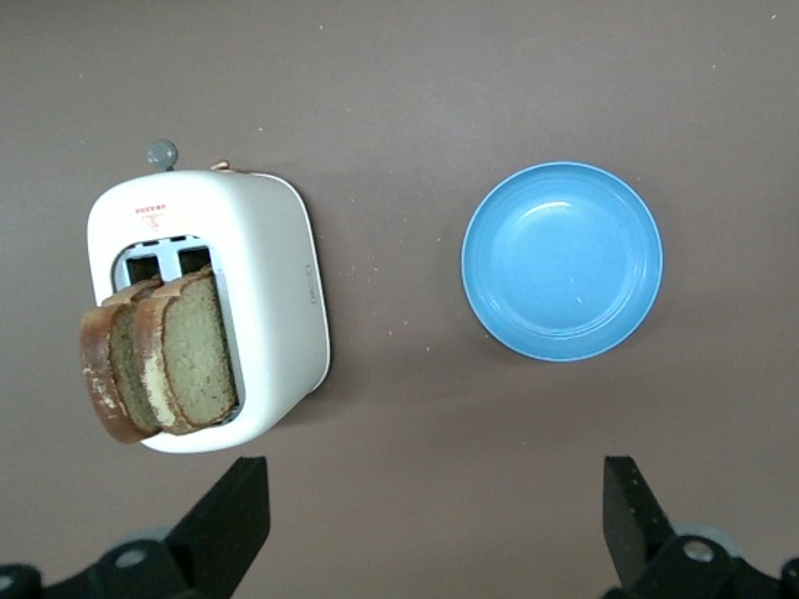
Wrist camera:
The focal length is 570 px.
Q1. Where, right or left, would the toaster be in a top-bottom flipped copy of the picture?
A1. Left

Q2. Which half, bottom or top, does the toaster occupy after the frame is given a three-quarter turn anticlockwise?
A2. Top

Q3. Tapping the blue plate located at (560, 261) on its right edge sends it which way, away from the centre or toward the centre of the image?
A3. Toward the centre

